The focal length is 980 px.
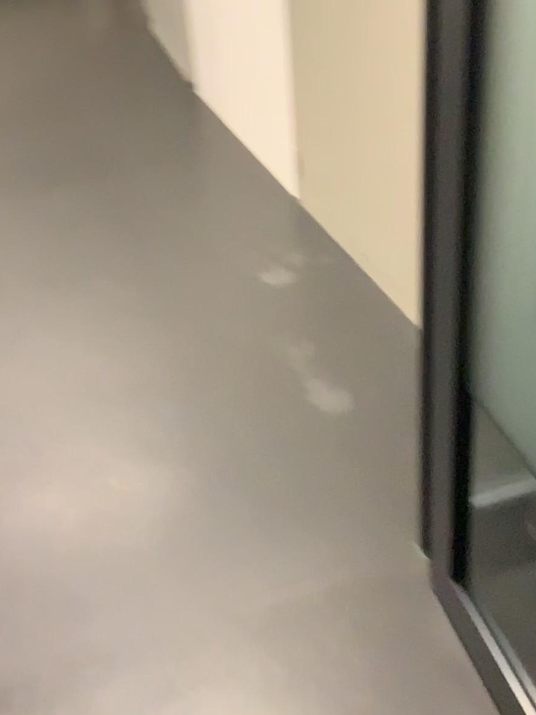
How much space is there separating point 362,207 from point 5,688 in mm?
1722

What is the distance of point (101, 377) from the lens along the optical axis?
2585 mm

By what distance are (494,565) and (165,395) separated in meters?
0.96

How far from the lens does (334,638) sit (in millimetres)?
1801

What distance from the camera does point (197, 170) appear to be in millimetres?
3784

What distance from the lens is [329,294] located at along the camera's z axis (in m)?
2.87

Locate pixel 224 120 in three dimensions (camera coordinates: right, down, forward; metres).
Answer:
(-0.19, -1.03, 4.22)

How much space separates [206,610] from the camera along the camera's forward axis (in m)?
1.88

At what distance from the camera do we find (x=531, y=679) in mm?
1650

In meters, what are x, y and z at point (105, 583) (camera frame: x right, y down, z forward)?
(-0.32, 0.45, 1.96)

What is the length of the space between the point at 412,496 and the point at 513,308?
84 cm

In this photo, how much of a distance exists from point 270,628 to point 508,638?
0.43 meters

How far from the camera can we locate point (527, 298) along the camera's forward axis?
1295 mm

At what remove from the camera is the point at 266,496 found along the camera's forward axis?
7.02ft

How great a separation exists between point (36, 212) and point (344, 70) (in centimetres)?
133

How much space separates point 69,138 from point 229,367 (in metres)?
2.06

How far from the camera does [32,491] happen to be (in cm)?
221

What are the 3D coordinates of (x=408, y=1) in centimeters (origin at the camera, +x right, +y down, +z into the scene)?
(33, -83, 226)
